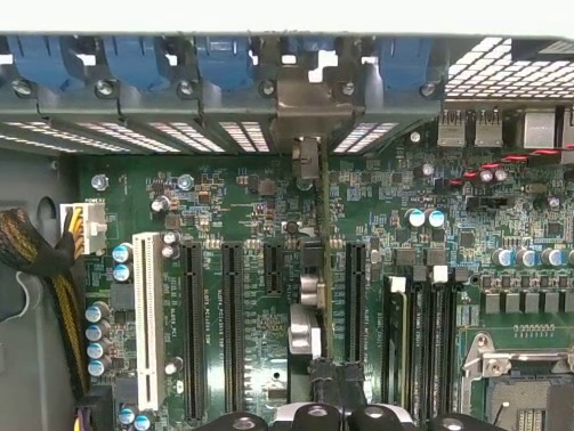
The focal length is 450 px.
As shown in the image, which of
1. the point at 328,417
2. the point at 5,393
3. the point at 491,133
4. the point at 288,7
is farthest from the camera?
the point at 491,133

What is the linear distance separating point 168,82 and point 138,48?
0.011m

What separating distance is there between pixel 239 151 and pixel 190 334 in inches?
3.76

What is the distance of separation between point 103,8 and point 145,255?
0.511 feet

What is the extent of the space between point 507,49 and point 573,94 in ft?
0.244

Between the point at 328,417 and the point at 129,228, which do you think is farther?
the point at 129,228

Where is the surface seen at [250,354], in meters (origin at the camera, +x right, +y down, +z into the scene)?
(-0.019, 0.071, 0.228)

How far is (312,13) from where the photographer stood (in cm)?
7.4

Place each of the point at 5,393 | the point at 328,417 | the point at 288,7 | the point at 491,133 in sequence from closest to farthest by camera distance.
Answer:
the point at 288,7 → the point at 328,417 → the point at 5,393 → the point at 491,133

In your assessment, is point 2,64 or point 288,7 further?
point 2,64

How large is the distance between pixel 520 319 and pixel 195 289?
16.8 cm

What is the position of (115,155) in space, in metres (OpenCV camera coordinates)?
(-0.084, -0.029, 0.225)

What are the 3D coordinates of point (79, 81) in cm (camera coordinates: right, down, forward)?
(-4.9, -3.2, 11.0)

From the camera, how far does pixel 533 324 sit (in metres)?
0.226

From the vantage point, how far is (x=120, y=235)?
0.226m

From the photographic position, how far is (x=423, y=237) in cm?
22.5

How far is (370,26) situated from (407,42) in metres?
0.031

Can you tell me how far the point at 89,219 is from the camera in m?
0.204

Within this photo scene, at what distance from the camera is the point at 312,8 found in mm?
74

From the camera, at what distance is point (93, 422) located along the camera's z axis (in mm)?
206

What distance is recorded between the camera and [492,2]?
0.074 meters

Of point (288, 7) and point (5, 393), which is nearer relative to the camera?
point (288, 7)

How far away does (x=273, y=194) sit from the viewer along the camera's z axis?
8.82 inches
